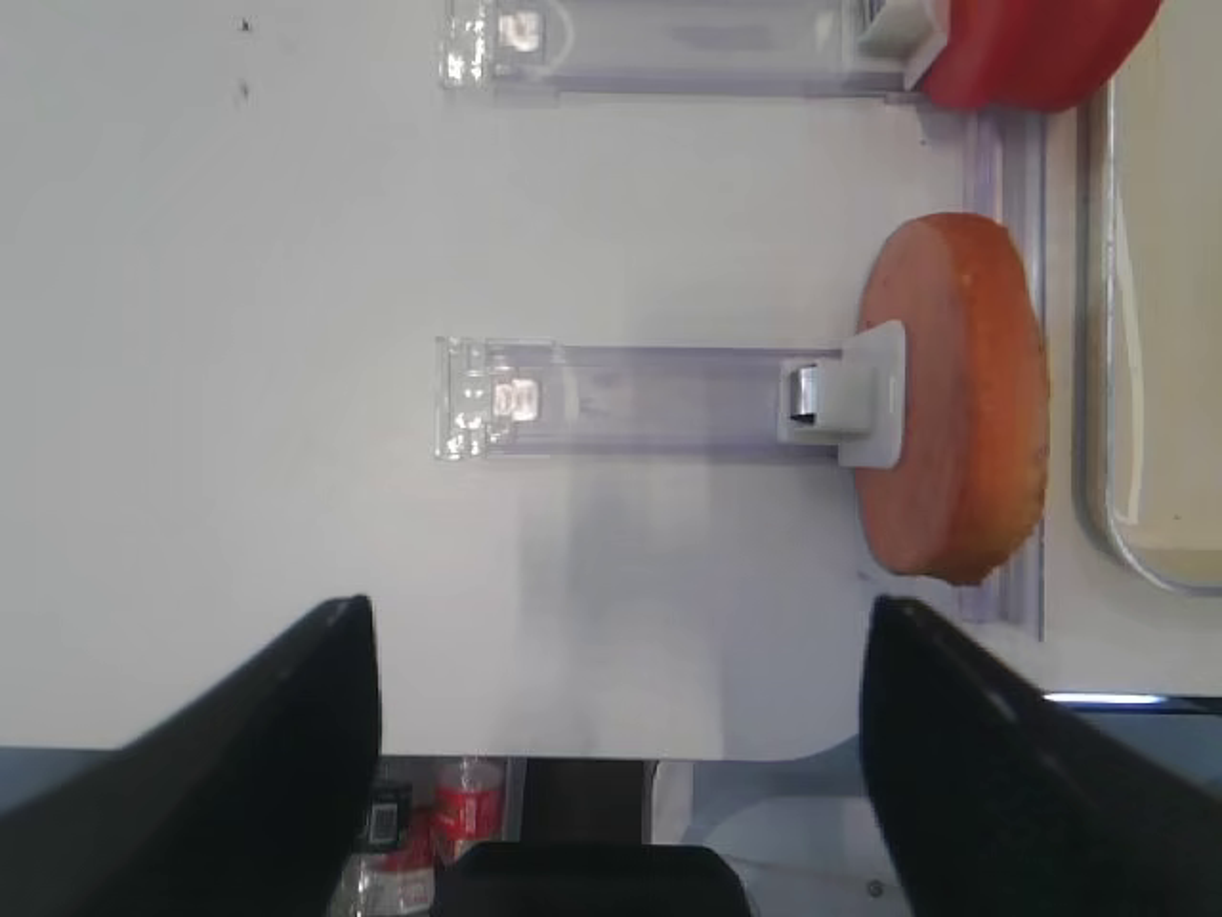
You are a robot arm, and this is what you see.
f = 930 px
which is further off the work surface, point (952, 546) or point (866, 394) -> Point (952, 546).
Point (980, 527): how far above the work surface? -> Roughly 91 mm.
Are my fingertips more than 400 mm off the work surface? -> No.
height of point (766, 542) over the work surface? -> Roughly 0 mm.
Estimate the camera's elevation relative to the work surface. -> Roughly 294 mm.
